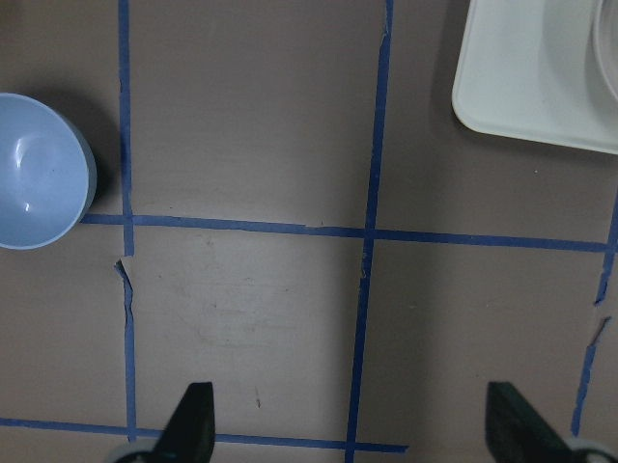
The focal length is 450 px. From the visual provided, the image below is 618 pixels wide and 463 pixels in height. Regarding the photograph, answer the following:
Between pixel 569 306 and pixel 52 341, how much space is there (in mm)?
534

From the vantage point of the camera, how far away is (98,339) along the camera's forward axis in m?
0.468

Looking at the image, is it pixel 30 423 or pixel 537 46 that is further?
pixel 30 423

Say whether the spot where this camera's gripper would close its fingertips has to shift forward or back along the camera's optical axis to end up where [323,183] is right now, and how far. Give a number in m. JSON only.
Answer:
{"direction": "forward", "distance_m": 0.274}

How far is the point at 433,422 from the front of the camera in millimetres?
482

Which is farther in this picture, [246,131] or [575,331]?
[575,331]

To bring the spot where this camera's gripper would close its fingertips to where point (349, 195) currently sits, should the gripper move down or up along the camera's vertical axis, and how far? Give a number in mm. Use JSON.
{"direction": "up", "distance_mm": 95}

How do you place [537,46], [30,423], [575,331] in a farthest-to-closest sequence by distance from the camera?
[30,423]
[575,331]
[537,46]

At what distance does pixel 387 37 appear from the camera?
0.408 m

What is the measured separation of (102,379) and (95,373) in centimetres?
1.0

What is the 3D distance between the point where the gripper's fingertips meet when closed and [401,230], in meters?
0.298

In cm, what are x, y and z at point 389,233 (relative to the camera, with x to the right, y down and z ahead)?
(7.7, 0.1, 44.3)

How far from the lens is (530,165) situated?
428 millimetres

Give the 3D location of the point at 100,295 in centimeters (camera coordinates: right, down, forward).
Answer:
(-21.6, 6.4, 45.9)

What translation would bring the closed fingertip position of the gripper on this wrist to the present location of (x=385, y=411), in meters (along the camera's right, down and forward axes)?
(0.067, 0.134, 0.320)

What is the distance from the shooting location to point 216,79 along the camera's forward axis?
16.39 inches

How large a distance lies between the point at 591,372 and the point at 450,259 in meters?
0.195

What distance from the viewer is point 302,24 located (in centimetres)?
40.7

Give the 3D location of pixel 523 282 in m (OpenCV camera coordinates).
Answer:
(0.213, 0.049, 0.449)

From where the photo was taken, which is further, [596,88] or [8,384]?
[8,384]

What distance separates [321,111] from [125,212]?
216mm

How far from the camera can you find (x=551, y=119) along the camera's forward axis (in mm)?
418

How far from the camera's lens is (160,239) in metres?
0.447

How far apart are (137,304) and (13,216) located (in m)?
0.141

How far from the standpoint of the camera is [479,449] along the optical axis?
1.599ft

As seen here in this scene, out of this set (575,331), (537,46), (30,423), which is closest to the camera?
(537,46)

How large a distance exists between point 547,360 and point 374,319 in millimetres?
185
